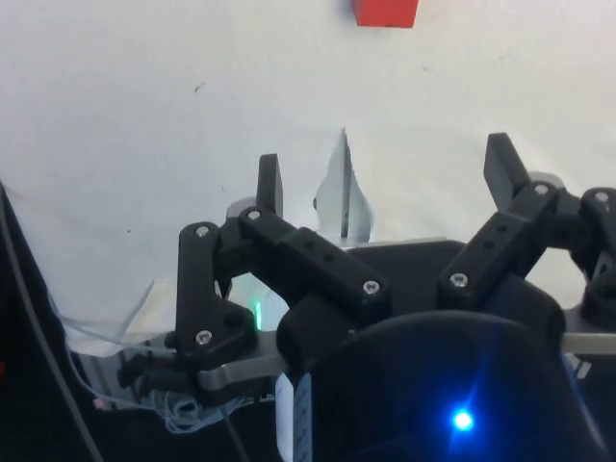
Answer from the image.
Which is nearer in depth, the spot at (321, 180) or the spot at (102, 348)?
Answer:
The spot at (321, 180) is in front.
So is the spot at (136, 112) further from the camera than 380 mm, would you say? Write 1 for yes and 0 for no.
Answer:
1
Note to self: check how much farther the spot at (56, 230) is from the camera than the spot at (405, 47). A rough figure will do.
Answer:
Depth difference is 124 mm.
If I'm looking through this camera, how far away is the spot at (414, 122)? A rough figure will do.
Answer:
I'd say 628 mm.
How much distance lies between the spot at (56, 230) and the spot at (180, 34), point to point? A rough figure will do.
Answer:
It's about 293 mm.
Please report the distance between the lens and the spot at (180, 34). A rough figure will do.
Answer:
Approximately 548 mm.
